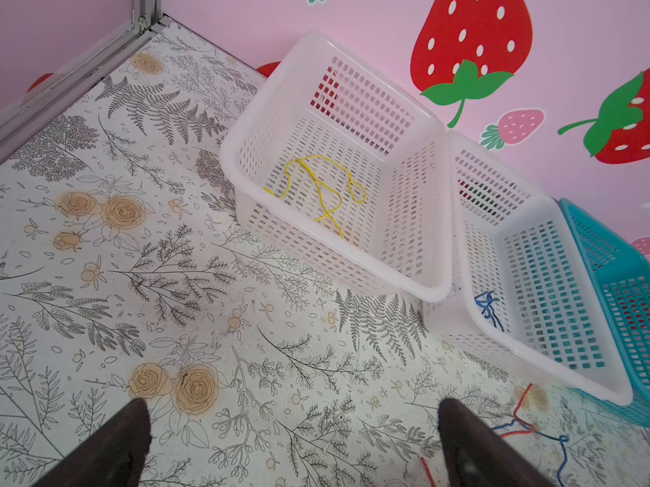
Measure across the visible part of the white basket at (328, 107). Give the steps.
Actual size ≈ 26.4 cm
Edge pixels: (247, 106), (449, 242)
Apparent size = √((449 − 247)² + (242 − 106)²) = 244 px
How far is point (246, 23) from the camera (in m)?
0.505
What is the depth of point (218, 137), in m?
0.414
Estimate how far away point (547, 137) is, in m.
0.538
